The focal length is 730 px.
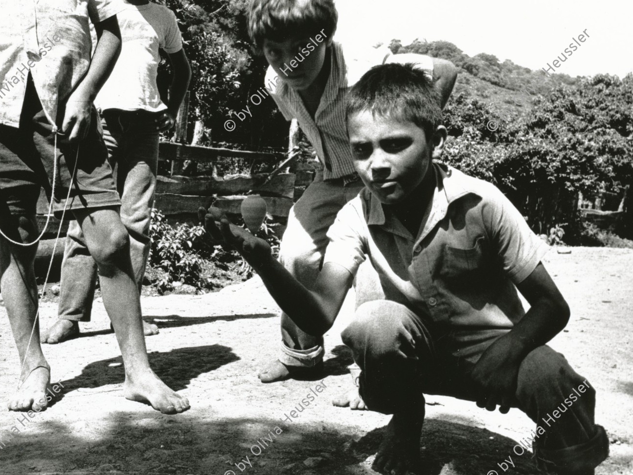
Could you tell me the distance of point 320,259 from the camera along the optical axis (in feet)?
11.2

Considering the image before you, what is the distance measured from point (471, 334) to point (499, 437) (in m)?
0.82

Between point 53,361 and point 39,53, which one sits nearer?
point 39,53

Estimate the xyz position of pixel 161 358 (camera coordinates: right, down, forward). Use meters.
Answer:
(-0.82, 0.64, 3.80)

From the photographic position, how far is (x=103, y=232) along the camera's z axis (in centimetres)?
282

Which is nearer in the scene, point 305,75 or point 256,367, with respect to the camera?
point 305,75

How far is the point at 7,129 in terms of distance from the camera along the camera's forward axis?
286 cm

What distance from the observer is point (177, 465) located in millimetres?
2307

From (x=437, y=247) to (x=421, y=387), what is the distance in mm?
452

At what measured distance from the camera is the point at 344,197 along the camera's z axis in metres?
3.36

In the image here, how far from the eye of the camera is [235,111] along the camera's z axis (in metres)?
15.5

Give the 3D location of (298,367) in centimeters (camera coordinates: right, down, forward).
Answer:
(-9, 63, 350)

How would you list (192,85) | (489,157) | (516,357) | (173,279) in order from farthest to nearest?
1. (489,157)
2. (192,85)
3. (173,279)
4. (516,357)

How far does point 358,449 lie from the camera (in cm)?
260

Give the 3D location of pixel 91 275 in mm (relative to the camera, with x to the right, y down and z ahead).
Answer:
(-1374, 229, 4352)

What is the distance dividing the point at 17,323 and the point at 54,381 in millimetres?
475

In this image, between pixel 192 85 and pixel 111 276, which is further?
pixel 192 85

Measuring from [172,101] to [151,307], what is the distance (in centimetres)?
206

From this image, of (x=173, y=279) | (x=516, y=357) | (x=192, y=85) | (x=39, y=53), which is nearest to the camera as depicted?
(x=516, y=357)

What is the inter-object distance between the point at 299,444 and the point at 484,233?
1012mm

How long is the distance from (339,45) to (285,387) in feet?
5.15

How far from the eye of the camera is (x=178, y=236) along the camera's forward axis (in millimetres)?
7923

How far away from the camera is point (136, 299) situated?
2.91 meters
